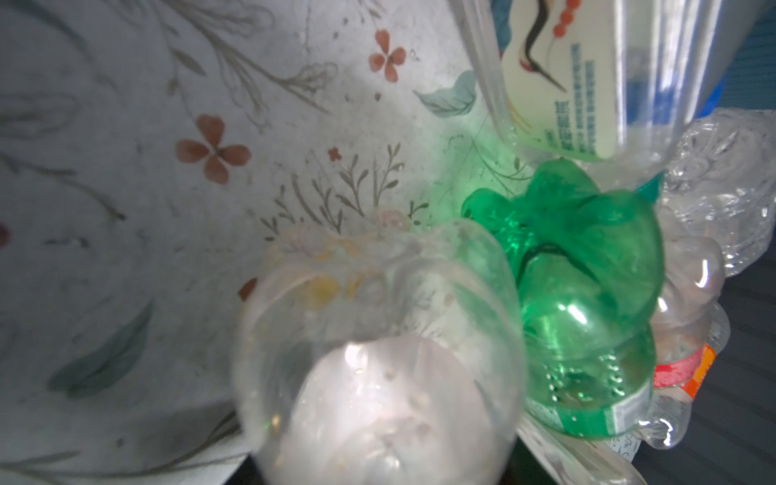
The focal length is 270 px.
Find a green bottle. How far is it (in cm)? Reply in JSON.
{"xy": [578, 238], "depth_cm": 7.4}
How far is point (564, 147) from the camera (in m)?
0.09
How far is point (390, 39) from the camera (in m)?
0.08
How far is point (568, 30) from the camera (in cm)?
6.5
